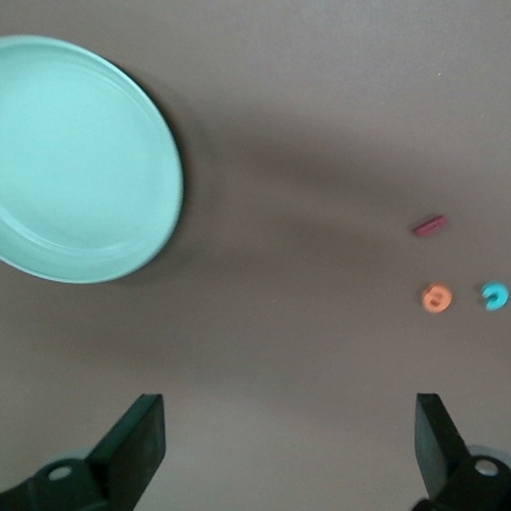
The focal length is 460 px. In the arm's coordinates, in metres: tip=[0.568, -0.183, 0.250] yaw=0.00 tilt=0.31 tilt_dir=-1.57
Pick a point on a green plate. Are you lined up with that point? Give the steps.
Green plate: pixel (52, 157)
Going straight down, the gripper lands at: (306, 193)
Error right in the image ≈ -0.211 m
Error up in the image ≈ 0.037 m
Image right, in the arm's axes = (cos(yaw), sin(yaw)) = (cos(0.00), sin(0.00)) = (1.000, 0.000)
Image up, in the arm's axes = (-sin(yaw), cos(yaw)) = (0.000, 1.000)
Move = error right · image right + error up · image up = -0.211 · (1.000, 0.000) + 0.037 · (0.000, 1.000) = (-0.211, 0.037) m
Goal = tip + move = (0.568, -0.183) + (-0.211, 0.037) = (0.357, -0.146) m
Length of the move = √((-0.211)² + 0.037²) = 0.214 m
Lined up (within 0.02 m)? 0.214 ≥ 0.02, so no
